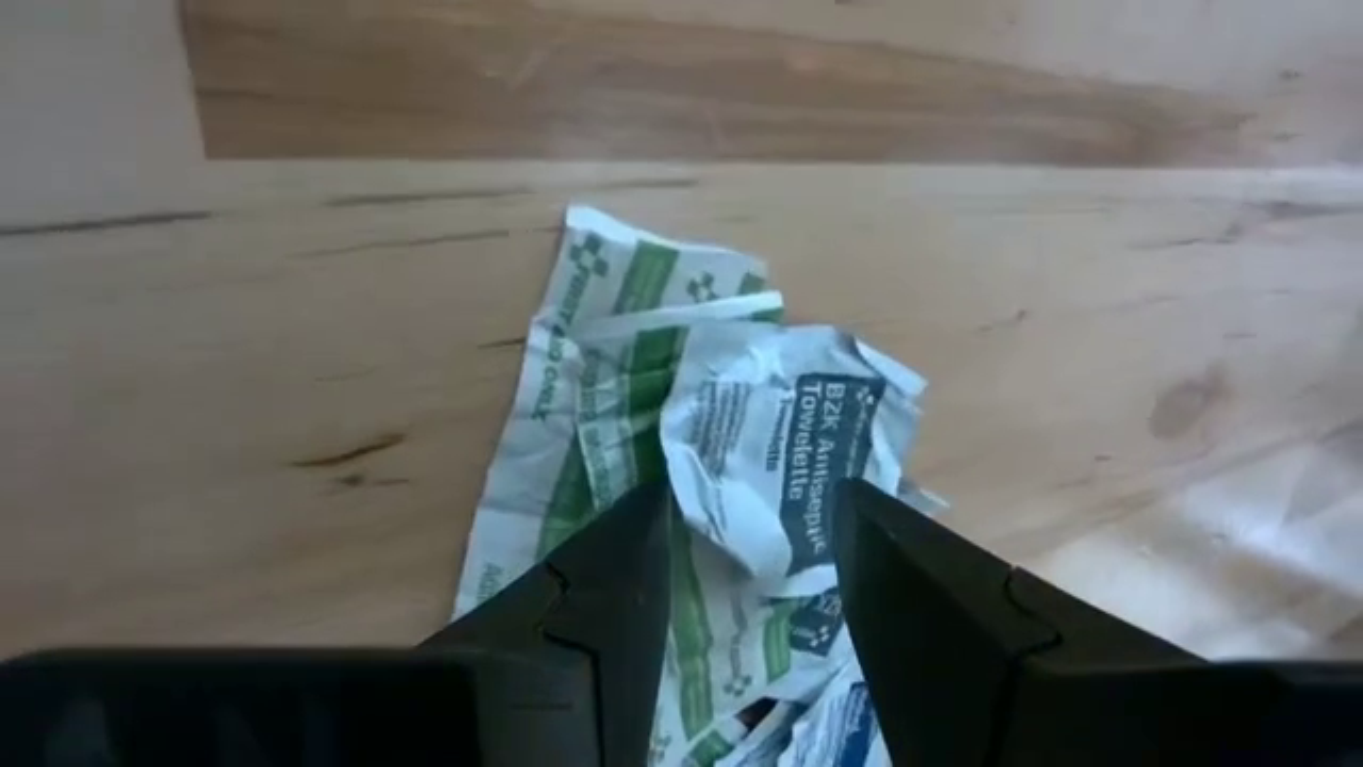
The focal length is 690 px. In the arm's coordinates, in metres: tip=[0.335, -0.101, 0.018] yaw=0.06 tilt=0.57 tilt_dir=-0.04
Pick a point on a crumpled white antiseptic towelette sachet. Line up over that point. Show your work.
Crumpled white antiseptic towelette sachet: pixel (786, 452)
Spot straight below the gripper: (731, 495)
Offset right in the image ≈ 0.012 m
Offset up in the image ≈ 0.004 m
Image right, in the arm's axes = (cos(yaw), sin(yaw)) = (cos(0.06), sin(0.06)) = (0.998, 0.060)
Image up, in the arm's axes = (-sin(yaw), cos(yaw)) = (-0.060, 0.998)
Move = offset right × image right + offset up × image up = 0.012 × (0.998, 0.060) + 0.004 × (-0.060, 0.998) = (0.012, 0.005) m
Target = tip + move = (0.335, -0.101) + (0.012, 0.005) = (0.347, -0.096) m
Distance to move = √(0.012² + 0.005²) = 0.013 m
Already lined up (within 0.02 m)? 0.013 < 0.02, so yes
